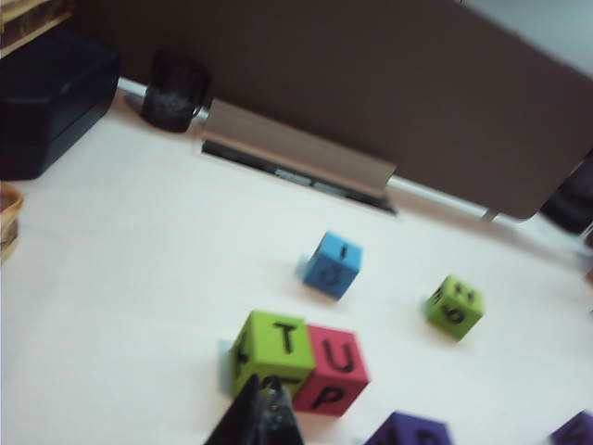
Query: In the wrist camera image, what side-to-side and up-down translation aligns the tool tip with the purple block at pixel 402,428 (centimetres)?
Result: Right 8.2 cm and down 21.0 cm.
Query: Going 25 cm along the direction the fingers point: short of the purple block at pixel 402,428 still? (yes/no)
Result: No.
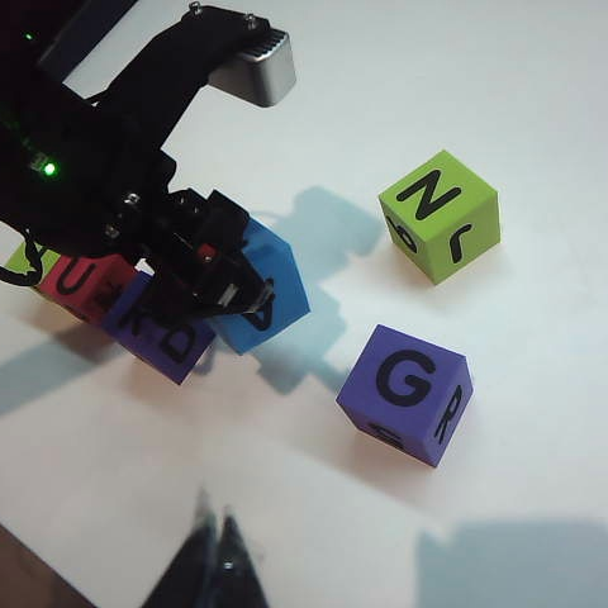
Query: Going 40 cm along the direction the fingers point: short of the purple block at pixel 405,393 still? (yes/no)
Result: No.
